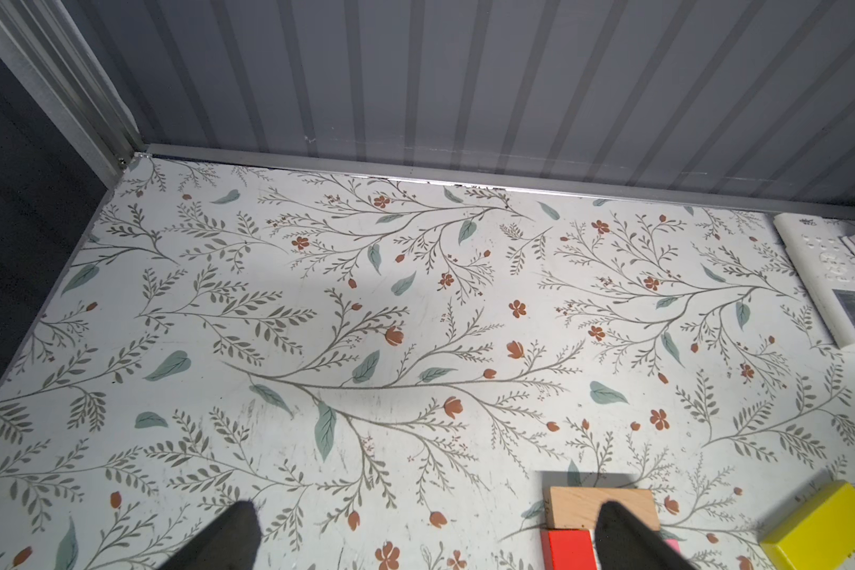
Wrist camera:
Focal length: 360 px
1. Compared with the tan block at (571, 505), is the yellow block at (828, 527) on the right or the left in the picture?
Right.
2. Does pushing the gripper 5.7 centimetres ahead make its fingertips overshoot the yellow block at (828, 527)? True or false?
False.
3. In the camera frame, which vertical direction should the end effector take to move away from the yellow block at (828, 527): up or down?
Up.
